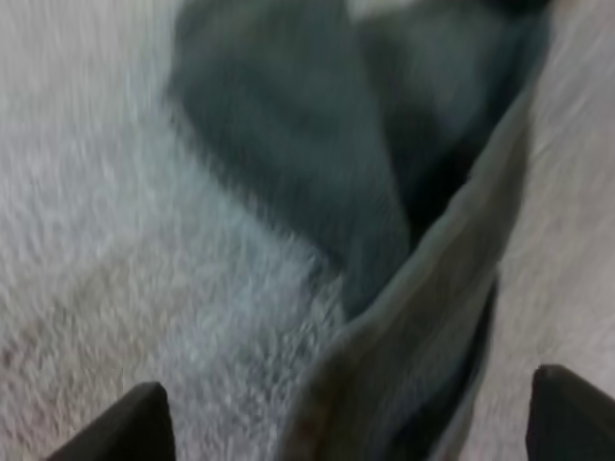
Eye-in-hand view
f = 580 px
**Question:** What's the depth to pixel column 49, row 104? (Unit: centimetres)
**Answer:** 23.4 cm

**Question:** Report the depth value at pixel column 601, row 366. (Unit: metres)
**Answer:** 0.253 m

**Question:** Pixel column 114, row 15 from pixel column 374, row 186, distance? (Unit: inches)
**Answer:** 5.5 in

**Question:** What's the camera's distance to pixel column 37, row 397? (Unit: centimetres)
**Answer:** 21.3 cm

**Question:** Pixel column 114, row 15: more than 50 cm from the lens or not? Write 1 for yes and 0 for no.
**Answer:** 0

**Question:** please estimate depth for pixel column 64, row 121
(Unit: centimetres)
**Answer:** 23.3 cm

